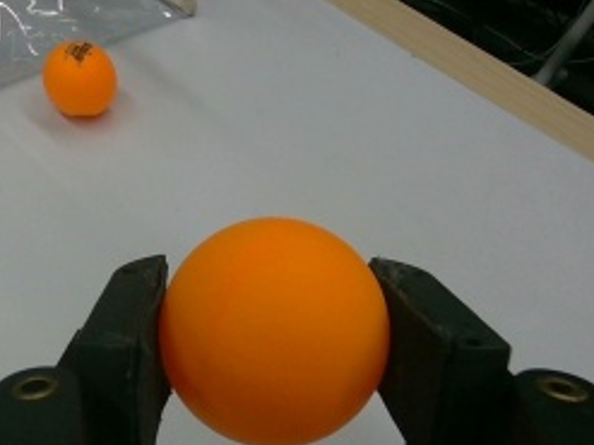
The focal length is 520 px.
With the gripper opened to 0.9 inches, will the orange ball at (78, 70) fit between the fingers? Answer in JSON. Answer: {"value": false}
